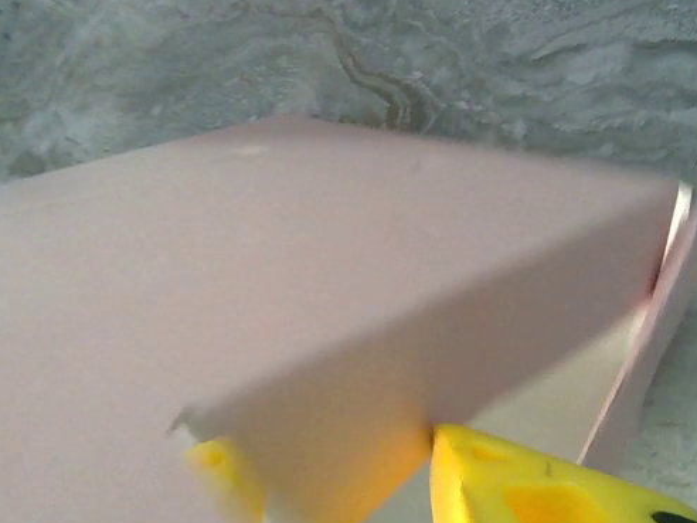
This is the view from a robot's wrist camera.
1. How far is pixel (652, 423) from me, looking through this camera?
The depth is 170 mm.
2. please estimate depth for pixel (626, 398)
It's about 171 mm away.
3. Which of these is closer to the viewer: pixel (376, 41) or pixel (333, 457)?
pixel (333, 457)
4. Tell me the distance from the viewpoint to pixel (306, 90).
Approximately 311 mm.
